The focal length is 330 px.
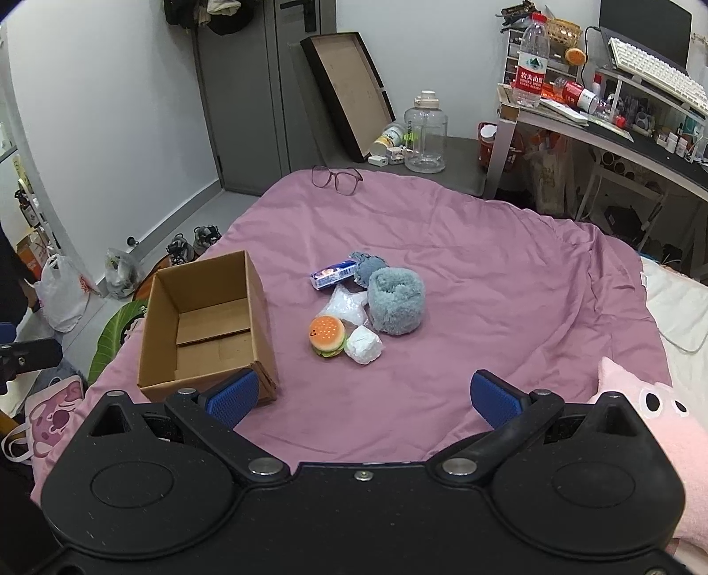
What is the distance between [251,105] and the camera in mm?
1307

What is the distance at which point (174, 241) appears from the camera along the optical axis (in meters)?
1.19

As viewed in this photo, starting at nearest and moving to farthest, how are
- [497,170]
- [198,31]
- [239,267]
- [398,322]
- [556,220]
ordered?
[398,322] → [239,267] → [556,220] → [497,170] → [198,31]

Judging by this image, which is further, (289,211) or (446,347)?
(289,211)

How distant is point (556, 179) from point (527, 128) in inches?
7.67

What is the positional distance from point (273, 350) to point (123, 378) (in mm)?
257

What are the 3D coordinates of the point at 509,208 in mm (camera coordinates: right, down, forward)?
(315, -181, 655)

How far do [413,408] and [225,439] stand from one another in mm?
340

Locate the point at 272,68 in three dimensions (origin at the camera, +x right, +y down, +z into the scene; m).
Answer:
(-0.390, -0.952, 1.137)

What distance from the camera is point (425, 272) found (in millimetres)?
542

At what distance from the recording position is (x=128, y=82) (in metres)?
0.92

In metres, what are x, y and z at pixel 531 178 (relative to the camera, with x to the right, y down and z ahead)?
(0.550, -0.372, 0.941)

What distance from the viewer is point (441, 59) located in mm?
907

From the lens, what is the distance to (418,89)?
3.345 ft

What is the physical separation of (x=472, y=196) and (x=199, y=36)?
1.49m

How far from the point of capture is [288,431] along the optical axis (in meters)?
0.37

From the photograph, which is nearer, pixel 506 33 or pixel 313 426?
pixel 313 426

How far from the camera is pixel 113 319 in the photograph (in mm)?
1060

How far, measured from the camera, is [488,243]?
0.59m

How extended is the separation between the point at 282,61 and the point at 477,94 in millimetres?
798

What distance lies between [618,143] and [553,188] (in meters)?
0.38

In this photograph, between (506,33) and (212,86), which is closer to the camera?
(506,33)

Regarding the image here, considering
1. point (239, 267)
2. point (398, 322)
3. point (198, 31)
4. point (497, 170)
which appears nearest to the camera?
point (398, 322)
